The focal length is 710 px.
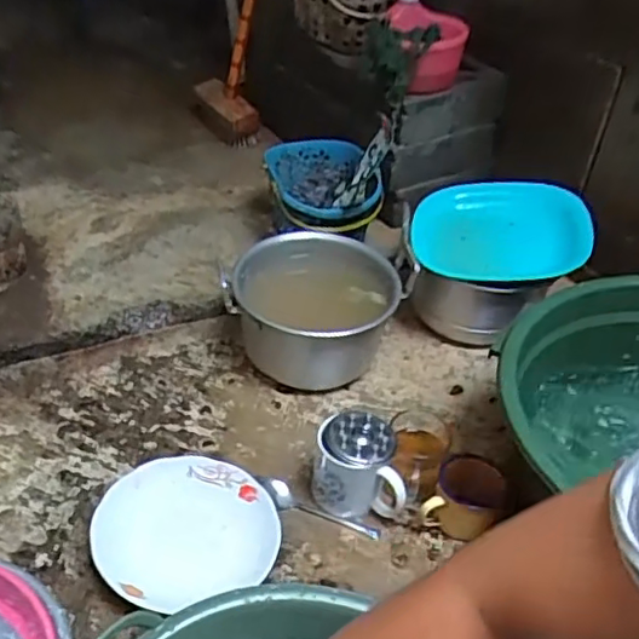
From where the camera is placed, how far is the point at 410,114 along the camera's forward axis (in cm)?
110.6

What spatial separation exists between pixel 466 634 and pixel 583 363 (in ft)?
1.971

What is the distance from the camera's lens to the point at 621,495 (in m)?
0.315

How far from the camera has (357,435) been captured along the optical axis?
2.513 ft

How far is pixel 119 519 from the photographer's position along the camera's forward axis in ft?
2.380

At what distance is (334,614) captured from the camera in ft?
1.875

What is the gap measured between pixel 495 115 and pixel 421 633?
100.3cm

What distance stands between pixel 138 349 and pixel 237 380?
0.152m

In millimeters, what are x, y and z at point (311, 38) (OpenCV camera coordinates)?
(-18, -477, 1295)

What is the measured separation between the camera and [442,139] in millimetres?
1175

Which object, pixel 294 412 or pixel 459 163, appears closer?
pixel 294 412

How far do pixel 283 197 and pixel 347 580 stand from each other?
0.571 meters

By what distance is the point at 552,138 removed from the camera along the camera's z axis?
49.24 inches

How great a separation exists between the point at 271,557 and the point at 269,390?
0.267 meters

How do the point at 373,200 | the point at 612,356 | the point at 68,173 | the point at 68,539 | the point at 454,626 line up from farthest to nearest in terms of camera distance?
the point at 68,173 > the point at 373,200 > the point at 612,356 > the point at 68,539 > the point at 454,626

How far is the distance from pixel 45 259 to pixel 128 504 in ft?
1.650

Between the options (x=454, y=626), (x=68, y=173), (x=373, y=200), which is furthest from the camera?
(x=68, y=173)

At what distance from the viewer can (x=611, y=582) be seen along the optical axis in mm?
324

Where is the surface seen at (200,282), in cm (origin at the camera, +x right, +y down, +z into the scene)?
(-18.1, -5.4, 107.5)

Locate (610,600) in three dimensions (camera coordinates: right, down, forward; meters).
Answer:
(0.133, 0.129, 0.324)

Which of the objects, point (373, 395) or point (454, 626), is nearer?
point (454, 626)

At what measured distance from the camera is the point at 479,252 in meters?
1.052

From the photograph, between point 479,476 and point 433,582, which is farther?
point 479,476
